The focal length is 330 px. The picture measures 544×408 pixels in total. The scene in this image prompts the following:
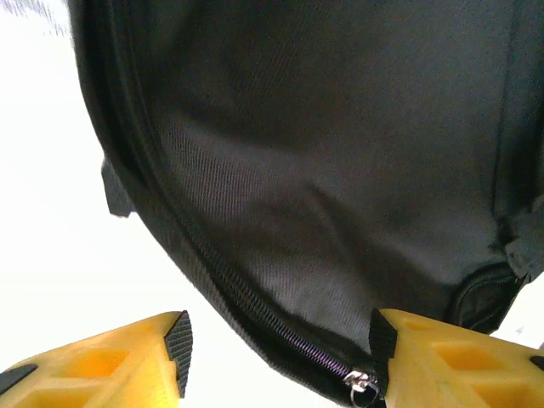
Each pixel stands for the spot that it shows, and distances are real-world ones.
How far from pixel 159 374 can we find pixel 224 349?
218 millimetres

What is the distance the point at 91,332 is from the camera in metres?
0.215

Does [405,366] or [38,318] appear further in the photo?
[38,318]

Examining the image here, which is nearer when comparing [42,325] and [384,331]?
[384,331]

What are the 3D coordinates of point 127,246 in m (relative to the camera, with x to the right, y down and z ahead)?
(-0.091, 0.026, 0.203)

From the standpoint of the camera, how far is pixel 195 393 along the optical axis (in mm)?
278

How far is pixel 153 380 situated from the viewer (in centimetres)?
6.9

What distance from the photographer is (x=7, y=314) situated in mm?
188

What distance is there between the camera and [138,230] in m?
0.202

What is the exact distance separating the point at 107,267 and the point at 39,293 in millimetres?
39

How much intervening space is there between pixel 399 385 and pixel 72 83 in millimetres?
182

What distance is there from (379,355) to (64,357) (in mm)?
75

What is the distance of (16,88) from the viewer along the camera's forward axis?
151 millimetres

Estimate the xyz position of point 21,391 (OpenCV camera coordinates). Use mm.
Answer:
(-45, 33, 58)

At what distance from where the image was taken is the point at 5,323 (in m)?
0.190

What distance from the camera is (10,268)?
0.179 metres

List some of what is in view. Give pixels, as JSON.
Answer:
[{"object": "backpack", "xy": [340, 170]}]

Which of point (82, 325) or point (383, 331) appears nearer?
point (383, 331)
